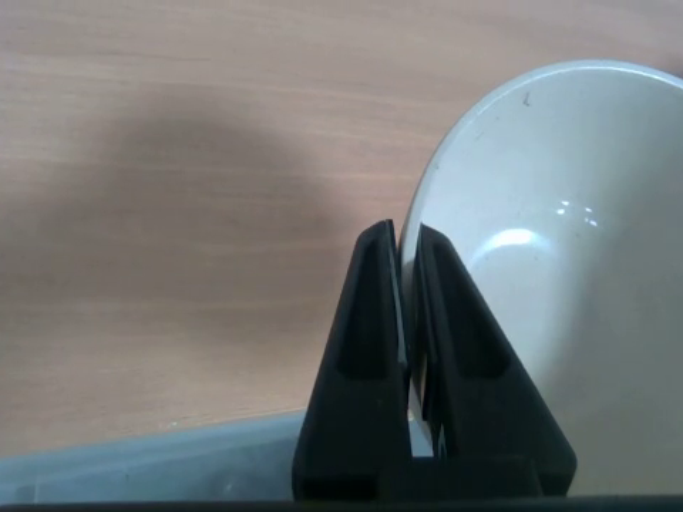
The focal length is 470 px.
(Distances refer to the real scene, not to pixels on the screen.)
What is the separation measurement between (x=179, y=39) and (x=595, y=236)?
276 millimetres

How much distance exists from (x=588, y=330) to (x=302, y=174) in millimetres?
183

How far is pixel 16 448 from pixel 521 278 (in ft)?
0.68

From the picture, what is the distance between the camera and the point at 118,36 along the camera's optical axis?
29.0 cm

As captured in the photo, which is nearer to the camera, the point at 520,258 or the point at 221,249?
the point at 520,258

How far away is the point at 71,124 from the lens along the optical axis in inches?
9.87

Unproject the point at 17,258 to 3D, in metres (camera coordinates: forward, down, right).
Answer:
(0.211, 0.001, -0.142)

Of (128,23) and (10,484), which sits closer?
(10,484)

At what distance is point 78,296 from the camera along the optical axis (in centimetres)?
21.2

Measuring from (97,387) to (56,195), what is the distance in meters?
0.10

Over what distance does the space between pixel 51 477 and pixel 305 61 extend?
286mm

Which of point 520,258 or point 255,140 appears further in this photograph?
point 255,140

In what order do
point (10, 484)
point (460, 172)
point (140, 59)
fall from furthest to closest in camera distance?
point (140, 59) > point (10, 484) > point (460, 172)

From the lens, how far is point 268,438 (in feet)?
0.72

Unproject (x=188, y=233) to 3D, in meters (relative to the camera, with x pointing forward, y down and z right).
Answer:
(0.243, -0.011, -0.078)

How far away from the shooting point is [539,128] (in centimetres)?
14.9

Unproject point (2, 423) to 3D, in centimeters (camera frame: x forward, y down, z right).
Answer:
(18.5, 6.5, -13.1)

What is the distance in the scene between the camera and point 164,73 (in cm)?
28.8

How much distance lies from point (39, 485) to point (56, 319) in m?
0.07

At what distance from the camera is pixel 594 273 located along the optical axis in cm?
17.3

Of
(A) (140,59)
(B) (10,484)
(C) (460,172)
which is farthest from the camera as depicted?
(A) (140,59)

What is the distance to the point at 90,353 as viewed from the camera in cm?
20.3

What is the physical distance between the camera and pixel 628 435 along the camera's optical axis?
15.2cm
